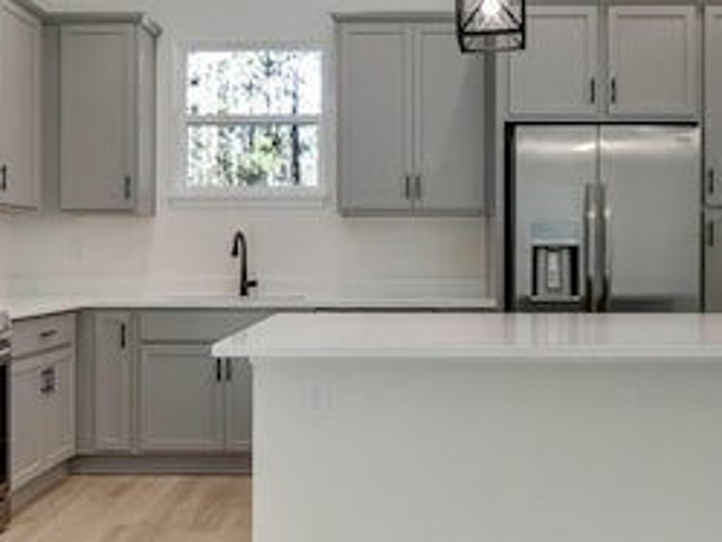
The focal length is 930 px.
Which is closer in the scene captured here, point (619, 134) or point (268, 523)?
point (268, 523)

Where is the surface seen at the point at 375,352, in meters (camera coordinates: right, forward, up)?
(0.04, 2.55, -0.21)

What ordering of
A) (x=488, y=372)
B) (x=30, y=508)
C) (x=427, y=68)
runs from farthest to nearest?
1. (x=427, y=68)
2. (x=30, y=508)
3. (x=488, y=372)

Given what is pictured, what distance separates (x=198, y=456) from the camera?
16.0ft

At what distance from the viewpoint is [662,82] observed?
4.80 meters

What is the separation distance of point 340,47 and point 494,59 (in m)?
0.84

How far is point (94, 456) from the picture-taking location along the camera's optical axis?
4.86m

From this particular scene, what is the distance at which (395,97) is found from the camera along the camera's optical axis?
16.5 feet

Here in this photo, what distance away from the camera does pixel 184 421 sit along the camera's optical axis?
4807mm

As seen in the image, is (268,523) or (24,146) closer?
(268,523)

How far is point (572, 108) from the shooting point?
479 centimetres

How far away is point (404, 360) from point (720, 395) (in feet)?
3.16

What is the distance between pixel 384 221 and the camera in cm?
542

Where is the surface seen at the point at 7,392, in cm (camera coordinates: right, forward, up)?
(-147, 387, -50)

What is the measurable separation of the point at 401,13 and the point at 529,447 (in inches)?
113

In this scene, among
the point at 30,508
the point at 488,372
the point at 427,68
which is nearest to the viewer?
the point at 488,372

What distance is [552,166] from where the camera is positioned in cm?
474

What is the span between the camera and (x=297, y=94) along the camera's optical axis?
17.9ft

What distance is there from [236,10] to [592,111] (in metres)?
2.15

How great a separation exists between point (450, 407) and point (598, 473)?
49 cm

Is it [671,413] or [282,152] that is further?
[282,152]

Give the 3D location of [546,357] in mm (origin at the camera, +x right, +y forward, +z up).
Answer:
(505, 2574, -231)

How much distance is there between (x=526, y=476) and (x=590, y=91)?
257cm
